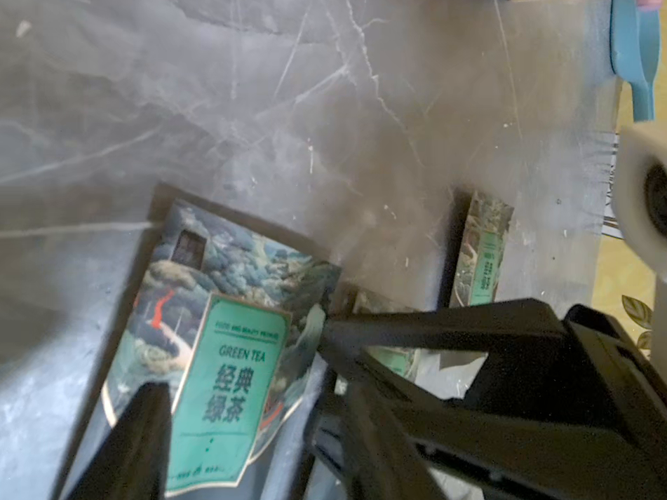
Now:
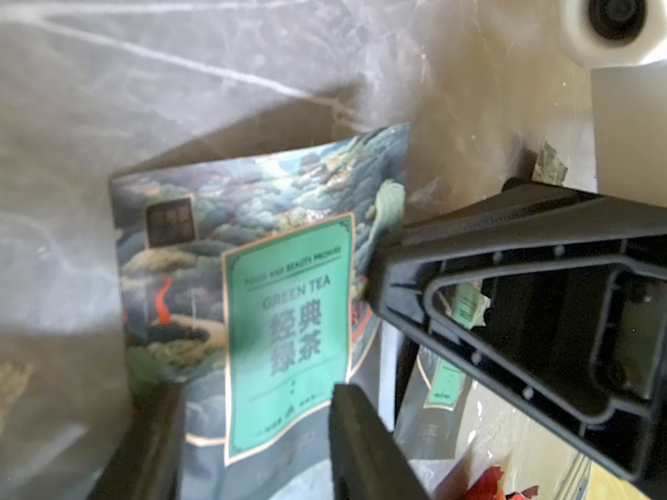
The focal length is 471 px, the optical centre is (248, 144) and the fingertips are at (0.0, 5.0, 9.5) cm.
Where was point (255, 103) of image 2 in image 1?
[90, 248]
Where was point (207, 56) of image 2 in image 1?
[24, 221]
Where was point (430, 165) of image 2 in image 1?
[330, 246]
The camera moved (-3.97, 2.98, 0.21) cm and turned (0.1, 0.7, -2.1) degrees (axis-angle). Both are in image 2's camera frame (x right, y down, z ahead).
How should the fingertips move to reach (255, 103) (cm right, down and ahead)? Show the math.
Same point in image 1: (90, 248)
Lens distortion: small
Corrected for the turn = (90, 248) rotated by (-0.1, -0.7, 2.1) degrees = (80, 243)
Shift in x = 80 − 255 = -175 px
Pixels from centre = 80 − 248 = -168 px
Depth = (focal length × move right − pixels from centre × move ahead) ÷ shift = (471 × (-3.97) − (-168) × 0.21) ÷ (-175) = (-1869.87 − (-35.28)) ÷ (-175) = -1834.59 ÷ (-175) = 10.5 cm
Right of the camera = (x − centre x) × depth ÷ focal length = (255 − 248) × 10.5 ÷ 471 = 0.2 cm
Down from the camera = (y − centre y) × depth ÷ focal length = (103 − 144) × 10.5 ÷ 471 = -0.9 cm
Offset = (right, down, depth) − fingertips = (0.2, -0.9, 10.5) − (0.0, 5.0, 9.5) = (0.2, -5.9, 1.0) cm
Between the fingers? no
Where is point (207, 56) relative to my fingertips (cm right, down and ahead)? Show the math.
Same point in image 1: (24, 221)
Lens distortion: small
Corrected for the turn = (24, 221) rotated by (-0.1, -0.7, 2.1) degrees = (14, 214)
Shift in x = 14 − 207 = -193 px
Pixels from centre = 14 − 248 = -234 px
Depth = (focal length × move right − pixels from centre × move ahead) ÷ shift = (471 × (-3.97) − (-234) × 0.21) ÷ (-193) = (-1869.87 − (-49.14)) ÷ (-193) = -1820.73 ÷ (-193) = 9.4 cm
Right of the camera = (x − centre x) × depth ÷ focal length = (207 − 248) × 9.4 ÷ 471 = -0.8 cm
Down from the camera = (y − centre y) × depth ÷ focal length = (56 − 144) × 9.4 ÷ 471 = -1.8 cm
Offset = (right, down, depth) − fingertips = (-0.8, -1.8, 9.4) − (0.0, 5.0, 9.5) = (-0.8, -6.8, -0.1) cm
Between the fingers? no
